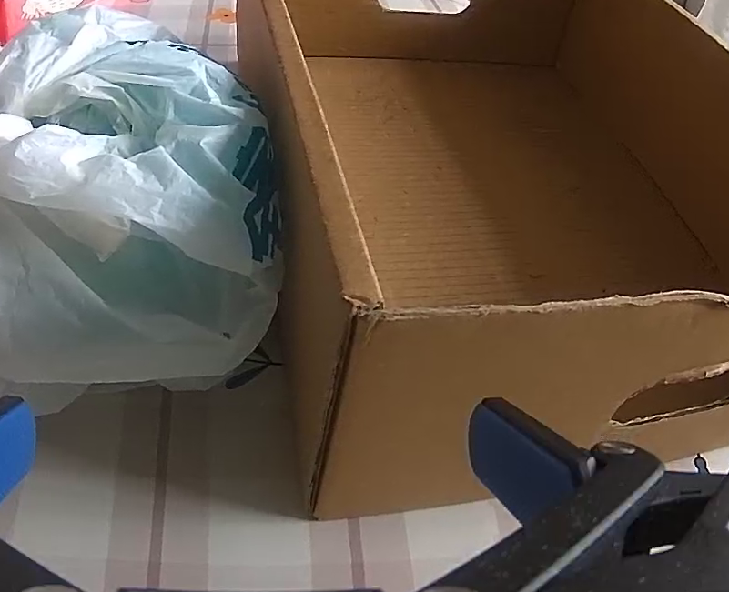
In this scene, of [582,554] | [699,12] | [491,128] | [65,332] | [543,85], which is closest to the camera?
[582,554]

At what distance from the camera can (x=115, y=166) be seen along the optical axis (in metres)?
0.216

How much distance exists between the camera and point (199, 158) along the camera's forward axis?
0.758ft

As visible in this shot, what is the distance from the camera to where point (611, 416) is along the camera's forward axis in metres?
0.255

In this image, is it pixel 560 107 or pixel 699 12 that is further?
pixel 699 12

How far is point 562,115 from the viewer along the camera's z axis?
0.499 m

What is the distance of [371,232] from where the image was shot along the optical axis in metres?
0.378

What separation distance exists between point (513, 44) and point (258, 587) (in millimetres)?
471

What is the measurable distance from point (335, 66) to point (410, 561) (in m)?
0.384

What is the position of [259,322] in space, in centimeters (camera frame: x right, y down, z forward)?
(-3.7, 1.0, 24.4)

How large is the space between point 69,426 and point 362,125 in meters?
0.283

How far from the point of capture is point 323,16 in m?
0.491

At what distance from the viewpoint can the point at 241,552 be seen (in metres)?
0.237

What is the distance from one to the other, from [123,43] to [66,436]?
177 millimetres

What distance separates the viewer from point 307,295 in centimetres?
22.3

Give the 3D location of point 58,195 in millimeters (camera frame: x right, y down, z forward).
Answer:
(-102, -33, 211)

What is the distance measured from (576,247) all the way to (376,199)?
123mm

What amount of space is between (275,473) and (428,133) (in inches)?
10.82

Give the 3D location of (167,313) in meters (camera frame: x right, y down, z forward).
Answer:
(-0.068, 0.006, 0.229)

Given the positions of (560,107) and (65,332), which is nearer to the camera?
(65,332)

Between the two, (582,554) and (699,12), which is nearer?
(582,554)

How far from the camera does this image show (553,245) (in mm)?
390

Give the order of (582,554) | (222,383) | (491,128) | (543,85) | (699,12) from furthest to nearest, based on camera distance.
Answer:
(699,12) > (543,85) > (491,128) > (222,383) > (582,554)
